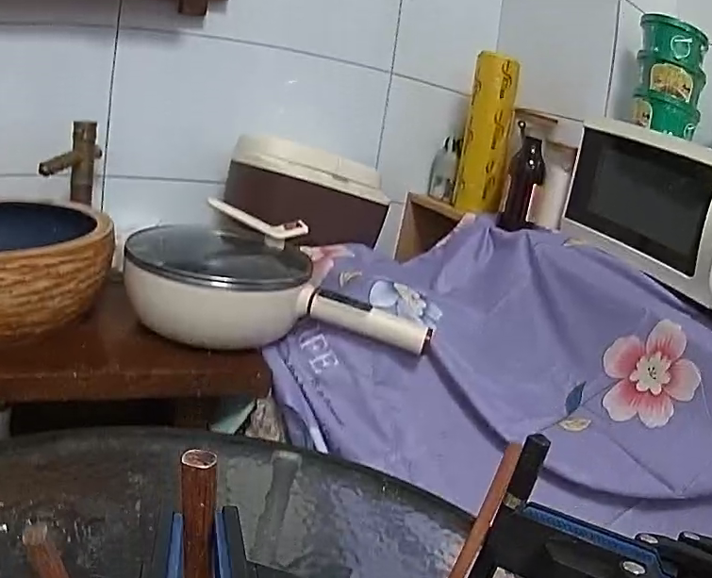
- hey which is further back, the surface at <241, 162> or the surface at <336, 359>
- the surface at <241, 162>
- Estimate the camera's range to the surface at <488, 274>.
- 108.0 cm
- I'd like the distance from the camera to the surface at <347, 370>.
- 83.3 cm
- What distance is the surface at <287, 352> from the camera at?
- 83.8 cm
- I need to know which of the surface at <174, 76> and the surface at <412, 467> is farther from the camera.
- the surface at <174, 76>
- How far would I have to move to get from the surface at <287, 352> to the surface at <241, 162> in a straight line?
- 36.8 cm
